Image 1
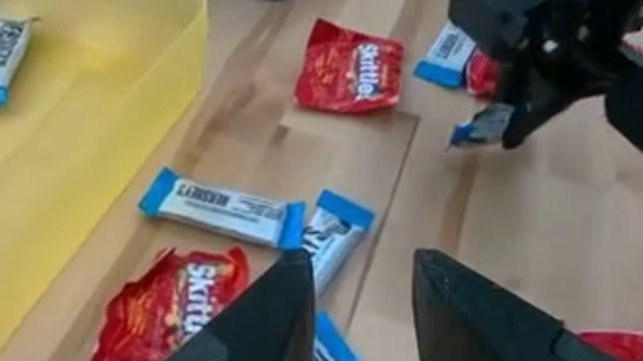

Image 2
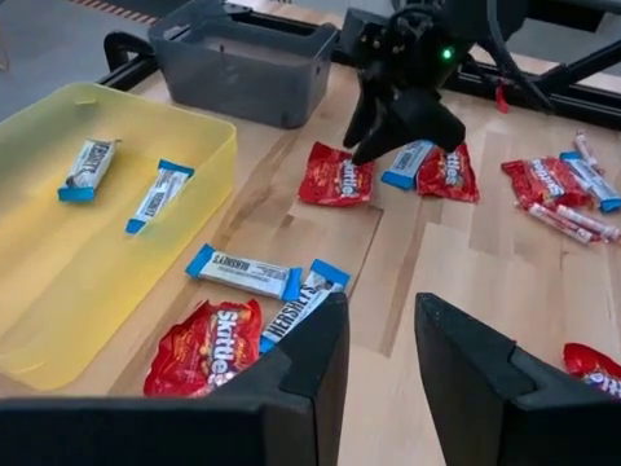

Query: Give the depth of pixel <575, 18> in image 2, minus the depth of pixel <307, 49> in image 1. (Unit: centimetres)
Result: 30.8
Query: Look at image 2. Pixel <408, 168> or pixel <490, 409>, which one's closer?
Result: pixel <490, 409>
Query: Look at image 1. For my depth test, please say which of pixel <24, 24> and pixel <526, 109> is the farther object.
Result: pixel <24, 24>
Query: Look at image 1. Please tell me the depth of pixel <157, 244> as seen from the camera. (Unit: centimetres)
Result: 34.8
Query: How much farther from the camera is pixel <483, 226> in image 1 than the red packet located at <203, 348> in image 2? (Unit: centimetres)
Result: 7.1
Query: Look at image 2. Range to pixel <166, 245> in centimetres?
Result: 34.5
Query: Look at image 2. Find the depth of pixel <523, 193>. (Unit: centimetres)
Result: 43.6
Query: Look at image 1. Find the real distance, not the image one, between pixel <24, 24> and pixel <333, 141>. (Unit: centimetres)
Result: 23.7
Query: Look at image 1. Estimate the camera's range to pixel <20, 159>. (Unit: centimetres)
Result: 37.9
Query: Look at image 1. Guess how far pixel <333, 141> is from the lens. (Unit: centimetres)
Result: 40.9
